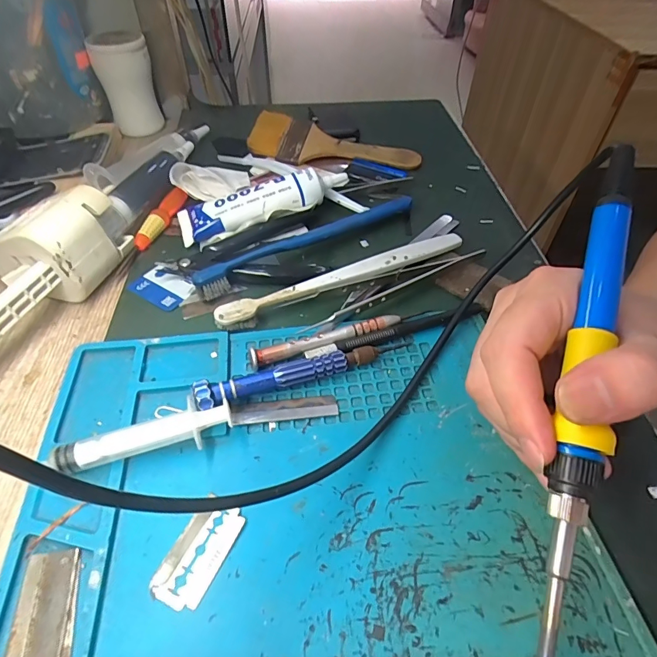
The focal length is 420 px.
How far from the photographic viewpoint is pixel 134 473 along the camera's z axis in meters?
0.20

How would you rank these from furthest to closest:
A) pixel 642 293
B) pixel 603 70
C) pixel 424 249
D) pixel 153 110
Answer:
pixel 603 70
pixel 153 110
pixel 424 249
pixel 642 293

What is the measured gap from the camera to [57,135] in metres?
0.40

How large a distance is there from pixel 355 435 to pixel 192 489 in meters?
0.08

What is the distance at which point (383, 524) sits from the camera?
0.617 feet

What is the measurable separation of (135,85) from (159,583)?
0.43 metres

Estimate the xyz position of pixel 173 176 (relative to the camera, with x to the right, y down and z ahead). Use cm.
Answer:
(-12.3, -12.2, 33.8)

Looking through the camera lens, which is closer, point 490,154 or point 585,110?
point 585,110

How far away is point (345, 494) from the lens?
197 mm

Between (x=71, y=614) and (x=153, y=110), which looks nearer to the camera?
(x=71, y=614)

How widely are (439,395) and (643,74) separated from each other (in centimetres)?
62.3

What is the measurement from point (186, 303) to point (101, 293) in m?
0.06

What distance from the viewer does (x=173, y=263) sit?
0.29 meters

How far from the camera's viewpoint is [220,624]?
0.535 ft

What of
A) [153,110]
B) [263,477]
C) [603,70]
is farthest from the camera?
[603,70]

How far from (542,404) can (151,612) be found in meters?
0.17

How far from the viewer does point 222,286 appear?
0.28 m

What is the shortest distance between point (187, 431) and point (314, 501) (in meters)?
0.07

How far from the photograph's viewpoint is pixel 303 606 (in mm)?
168

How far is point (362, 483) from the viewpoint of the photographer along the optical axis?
7.89 inches

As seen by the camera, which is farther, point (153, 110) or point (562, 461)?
point (153, 110)

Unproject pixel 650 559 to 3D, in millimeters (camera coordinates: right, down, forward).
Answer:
(139, 100, 182)

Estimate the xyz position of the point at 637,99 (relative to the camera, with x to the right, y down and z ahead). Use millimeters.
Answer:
(440, -326, 602)
